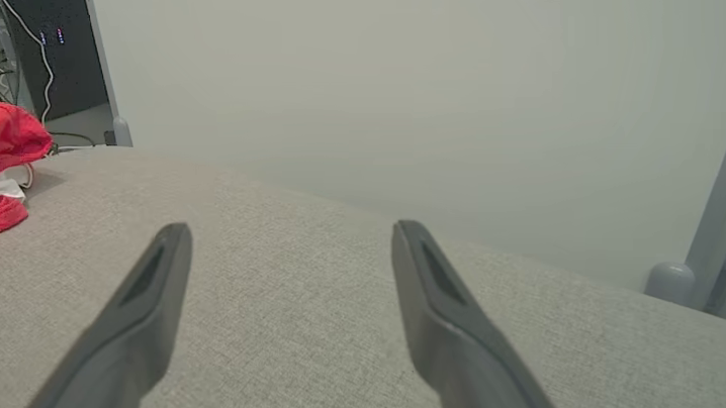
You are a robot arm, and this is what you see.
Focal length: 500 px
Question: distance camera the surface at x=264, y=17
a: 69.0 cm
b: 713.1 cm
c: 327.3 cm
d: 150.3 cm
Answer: a

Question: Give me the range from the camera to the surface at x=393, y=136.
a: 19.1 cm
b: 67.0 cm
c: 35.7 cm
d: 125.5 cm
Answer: b

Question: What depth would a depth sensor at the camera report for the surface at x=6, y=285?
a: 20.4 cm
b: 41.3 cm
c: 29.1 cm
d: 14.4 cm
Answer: c

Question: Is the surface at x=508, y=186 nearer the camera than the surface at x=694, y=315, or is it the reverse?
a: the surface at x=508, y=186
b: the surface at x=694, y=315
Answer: b

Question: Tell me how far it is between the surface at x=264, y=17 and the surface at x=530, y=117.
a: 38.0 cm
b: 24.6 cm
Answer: a

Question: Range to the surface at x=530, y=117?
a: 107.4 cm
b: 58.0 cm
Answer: b

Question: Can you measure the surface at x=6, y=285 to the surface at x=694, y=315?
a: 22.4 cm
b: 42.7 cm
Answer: b

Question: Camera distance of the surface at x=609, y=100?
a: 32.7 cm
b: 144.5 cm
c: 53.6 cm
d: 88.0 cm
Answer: c

